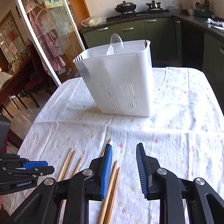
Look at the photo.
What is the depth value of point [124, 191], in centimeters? 19.0 cm.
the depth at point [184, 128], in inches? 9.2 in.
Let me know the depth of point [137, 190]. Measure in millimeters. 186 mm.
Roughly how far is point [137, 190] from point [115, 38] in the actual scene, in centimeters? 29.2 cm.
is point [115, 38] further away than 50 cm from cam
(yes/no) No.
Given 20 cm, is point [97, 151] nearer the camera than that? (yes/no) No.
